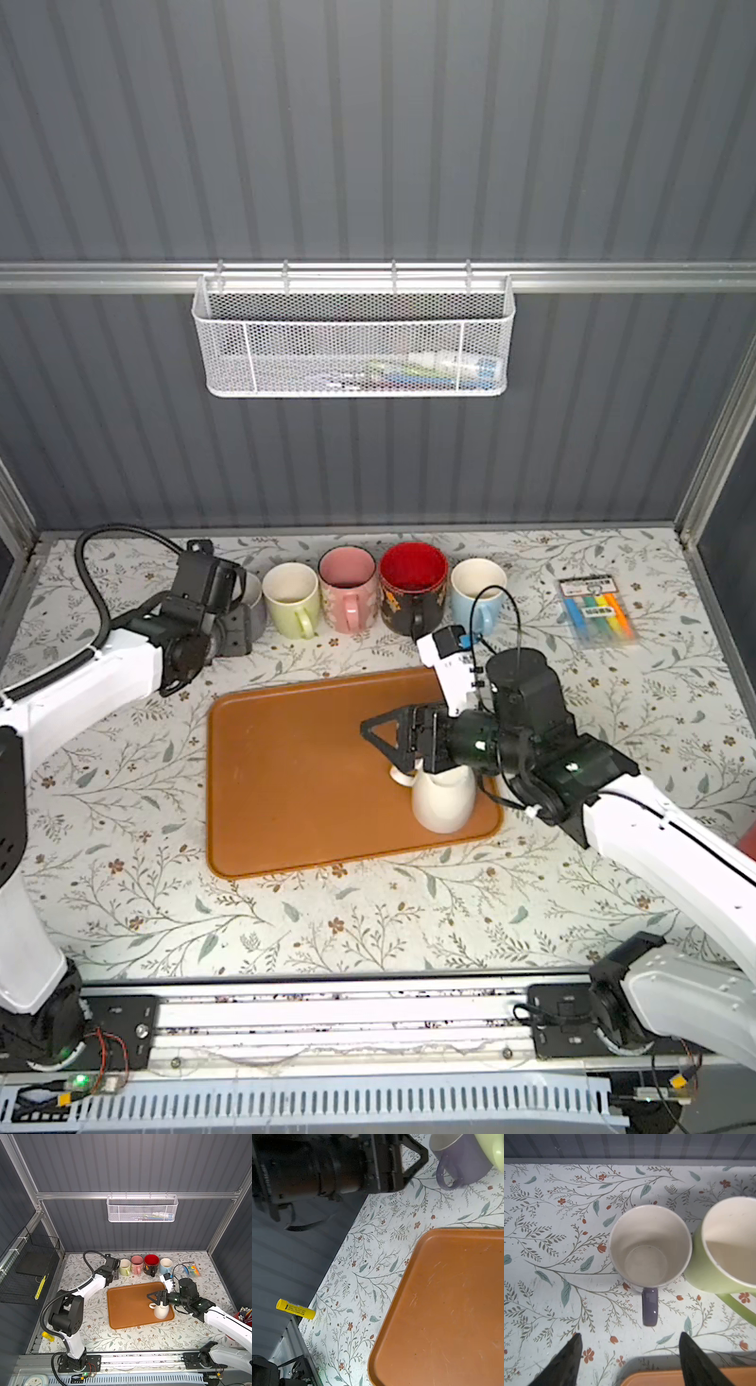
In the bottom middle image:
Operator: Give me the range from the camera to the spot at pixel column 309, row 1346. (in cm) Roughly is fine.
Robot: 56 cm
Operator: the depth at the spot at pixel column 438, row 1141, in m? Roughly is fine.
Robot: 0.37 m
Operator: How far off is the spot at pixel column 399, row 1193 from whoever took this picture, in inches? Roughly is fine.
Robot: 22 in
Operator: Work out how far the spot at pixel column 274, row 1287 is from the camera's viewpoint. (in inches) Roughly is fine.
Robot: 27 in
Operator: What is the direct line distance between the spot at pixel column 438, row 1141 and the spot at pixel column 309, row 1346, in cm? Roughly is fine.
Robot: 52 cm
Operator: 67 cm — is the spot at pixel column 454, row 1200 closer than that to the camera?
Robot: yep
